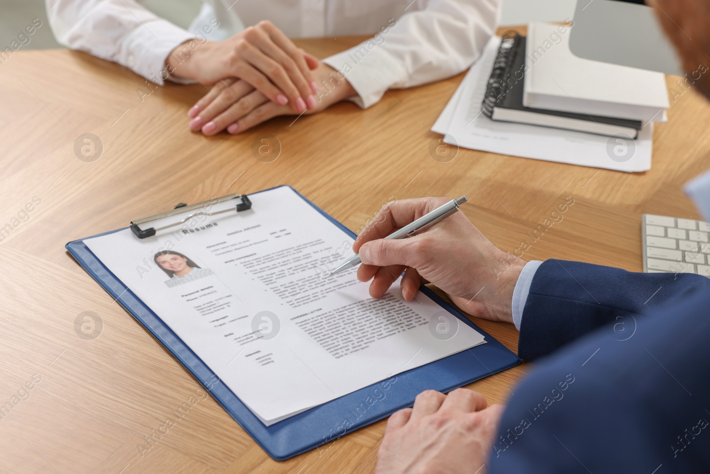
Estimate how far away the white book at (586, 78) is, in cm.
126.9
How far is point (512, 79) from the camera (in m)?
1.280
